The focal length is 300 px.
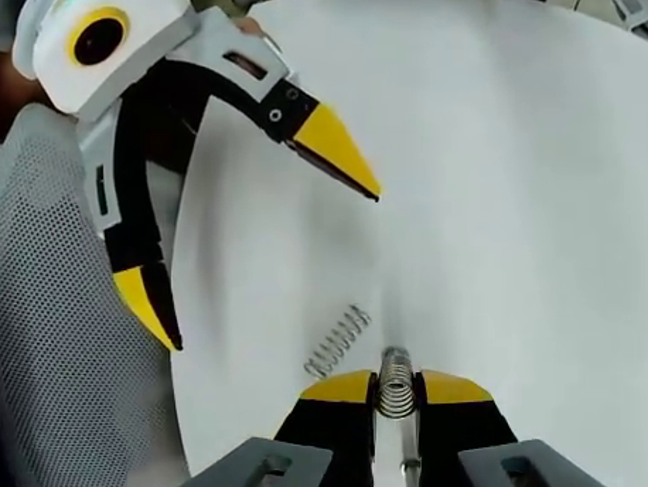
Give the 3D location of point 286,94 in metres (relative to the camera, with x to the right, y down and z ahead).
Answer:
(-0.019, -0.065, 0.121)

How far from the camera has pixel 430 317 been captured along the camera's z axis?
0.565ft

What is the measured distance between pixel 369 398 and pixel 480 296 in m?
0.119

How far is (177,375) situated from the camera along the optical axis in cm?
20.0

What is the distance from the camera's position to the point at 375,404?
9.4 cm

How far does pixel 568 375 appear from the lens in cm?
13.8

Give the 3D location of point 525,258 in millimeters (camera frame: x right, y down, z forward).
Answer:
(133, 10, 167)

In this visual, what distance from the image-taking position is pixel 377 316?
18.0 cm

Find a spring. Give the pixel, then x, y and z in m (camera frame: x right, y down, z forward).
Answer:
(398, 381), at (0.027, 0.055, 0.107)

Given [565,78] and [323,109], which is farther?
[565,78]

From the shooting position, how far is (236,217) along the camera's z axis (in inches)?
8.68

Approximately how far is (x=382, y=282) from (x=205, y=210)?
15.0 centimetres

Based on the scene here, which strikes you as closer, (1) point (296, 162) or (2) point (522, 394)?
(2) point (522, 394)

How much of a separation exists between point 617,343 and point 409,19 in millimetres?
369

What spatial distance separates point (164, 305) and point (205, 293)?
7.7 cm

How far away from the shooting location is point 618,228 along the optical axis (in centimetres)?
15.1

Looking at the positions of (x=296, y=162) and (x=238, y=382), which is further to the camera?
(x=296, y=162)

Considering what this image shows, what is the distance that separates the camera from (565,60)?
0.201m
